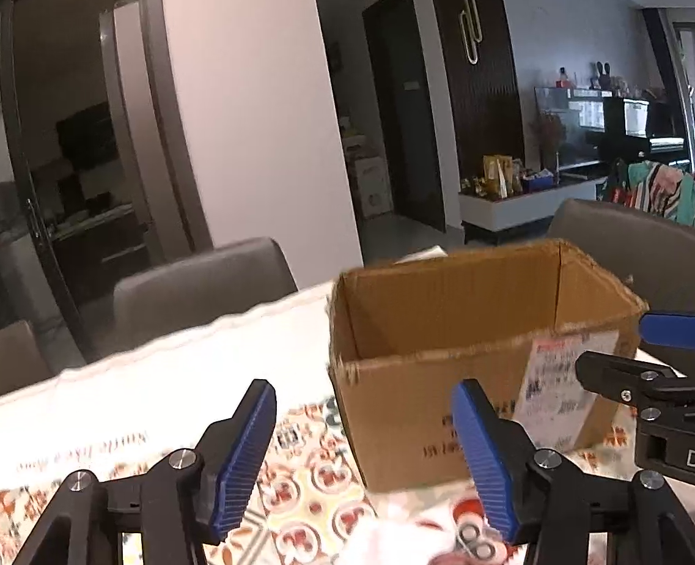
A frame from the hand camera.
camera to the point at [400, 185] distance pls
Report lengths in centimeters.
About 348.6 centimeters
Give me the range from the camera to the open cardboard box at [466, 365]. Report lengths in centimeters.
About 22.0 centimeters
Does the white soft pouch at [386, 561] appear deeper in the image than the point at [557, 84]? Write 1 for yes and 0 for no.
0
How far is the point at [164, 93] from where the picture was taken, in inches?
About 44.6 inches
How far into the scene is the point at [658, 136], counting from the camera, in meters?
About 2.613 meters
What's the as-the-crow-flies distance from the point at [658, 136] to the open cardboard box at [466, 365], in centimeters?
About 416.9 centimeters
